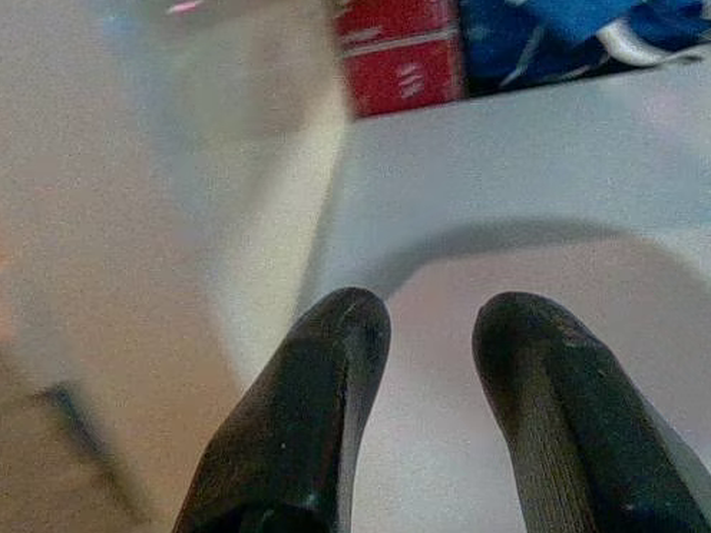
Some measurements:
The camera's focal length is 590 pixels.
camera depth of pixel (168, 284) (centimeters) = 29.0
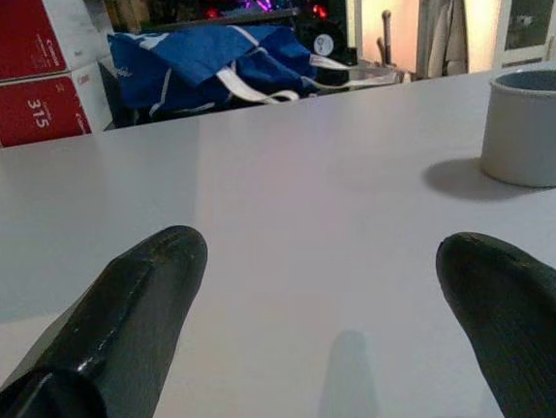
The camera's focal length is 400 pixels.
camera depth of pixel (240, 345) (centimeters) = 19.3
